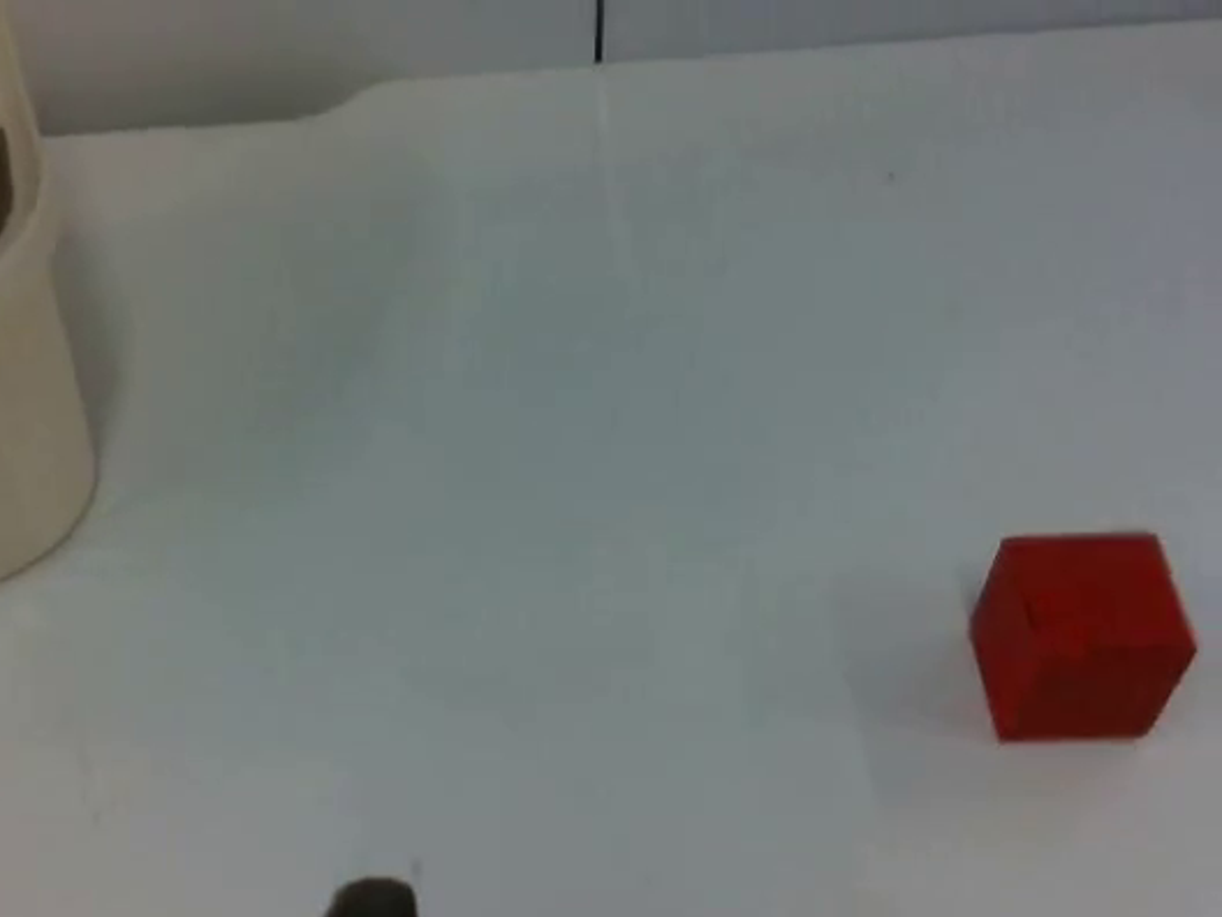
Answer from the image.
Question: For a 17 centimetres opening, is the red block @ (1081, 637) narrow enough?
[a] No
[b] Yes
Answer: [b]

